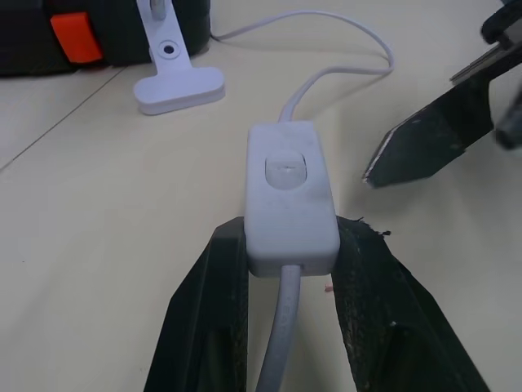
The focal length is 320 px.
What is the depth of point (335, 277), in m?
0.083
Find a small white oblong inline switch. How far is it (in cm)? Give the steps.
Pixel: (285, 167)
Edge pixels: (265, 169), (306, 169)
Span in pixels = 306 − 265 = 41 px
Physical span ≈ 1.2 cm
Depth = focal length × physical span / span in pixels = 320 × 1.2 / 41 = 9.4 cm
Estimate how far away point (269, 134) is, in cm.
10.6
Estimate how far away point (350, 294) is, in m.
0.072
